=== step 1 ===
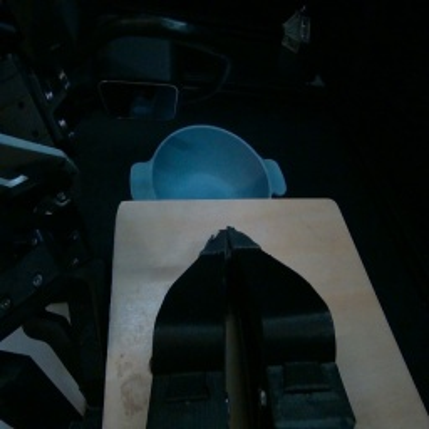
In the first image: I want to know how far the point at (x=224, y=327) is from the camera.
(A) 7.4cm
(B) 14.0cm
(A) 7.4cm
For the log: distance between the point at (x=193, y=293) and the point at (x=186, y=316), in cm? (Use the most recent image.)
0.9cm
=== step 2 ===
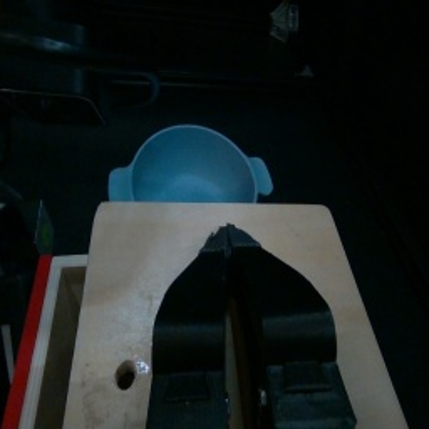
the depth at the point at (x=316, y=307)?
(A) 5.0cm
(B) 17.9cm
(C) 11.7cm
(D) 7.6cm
(D) 7.6cm
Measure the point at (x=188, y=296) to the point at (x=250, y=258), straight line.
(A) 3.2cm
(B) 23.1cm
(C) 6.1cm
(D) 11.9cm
(A) 3.2cm
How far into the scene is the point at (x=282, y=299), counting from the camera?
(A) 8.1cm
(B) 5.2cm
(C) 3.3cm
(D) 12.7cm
(A) 8.1cm
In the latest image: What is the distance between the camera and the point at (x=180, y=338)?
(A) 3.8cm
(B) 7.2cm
(B) 7.2cm
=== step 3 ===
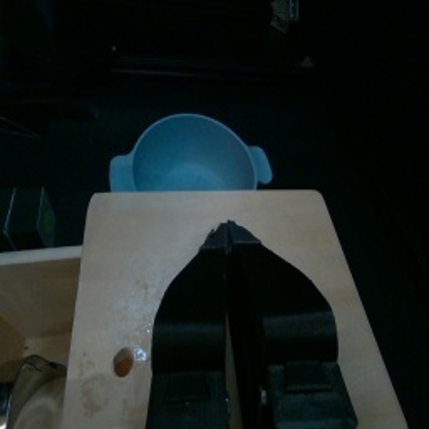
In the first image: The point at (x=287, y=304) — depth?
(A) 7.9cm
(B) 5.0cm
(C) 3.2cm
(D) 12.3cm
(A) 7.9cm
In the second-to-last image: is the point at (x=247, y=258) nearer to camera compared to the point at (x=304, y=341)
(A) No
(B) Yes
(A) No
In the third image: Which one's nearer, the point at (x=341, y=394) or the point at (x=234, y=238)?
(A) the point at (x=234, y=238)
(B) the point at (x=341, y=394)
(B) the point at (x=341, y=394)
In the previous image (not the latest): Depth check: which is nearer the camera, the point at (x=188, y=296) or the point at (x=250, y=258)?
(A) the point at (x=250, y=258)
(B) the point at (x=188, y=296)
(B) the point at (x=188, y=296)
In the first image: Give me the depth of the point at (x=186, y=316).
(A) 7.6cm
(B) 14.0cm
(A) 7.6cm
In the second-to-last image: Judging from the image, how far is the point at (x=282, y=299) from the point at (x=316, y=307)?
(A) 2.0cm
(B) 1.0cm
(B) 1.0cm
